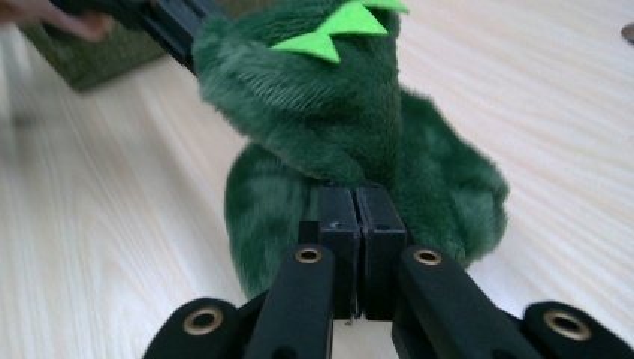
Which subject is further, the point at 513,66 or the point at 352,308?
the point at 513,66

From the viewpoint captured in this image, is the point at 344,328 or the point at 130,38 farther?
the point at 130,38

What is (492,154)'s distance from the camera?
0.724 feet

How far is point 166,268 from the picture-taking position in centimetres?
19.5

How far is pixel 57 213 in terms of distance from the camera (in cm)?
22.7

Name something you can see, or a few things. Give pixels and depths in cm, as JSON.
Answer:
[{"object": "wicker basket", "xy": [90, 56], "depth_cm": 28.7}]

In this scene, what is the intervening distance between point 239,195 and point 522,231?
0.164 metres

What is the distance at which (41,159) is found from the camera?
261 millimetres

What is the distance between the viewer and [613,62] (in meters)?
0.263

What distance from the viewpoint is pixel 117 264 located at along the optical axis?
199 mm

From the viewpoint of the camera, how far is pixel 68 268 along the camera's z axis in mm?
201

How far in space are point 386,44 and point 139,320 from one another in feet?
0.611

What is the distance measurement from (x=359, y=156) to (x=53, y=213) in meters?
0.239

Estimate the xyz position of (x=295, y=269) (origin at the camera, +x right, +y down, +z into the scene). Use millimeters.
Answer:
(-4, 18, 65)

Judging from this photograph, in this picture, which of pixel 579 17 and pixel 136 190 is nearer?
pixel 136 190

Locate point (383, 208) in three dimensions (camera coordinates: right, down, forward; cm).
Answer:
(1.7, 0.7, 8.3)

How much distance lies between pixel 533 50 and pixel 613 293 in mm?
211

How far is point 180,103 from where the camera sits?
28.3 centimetres
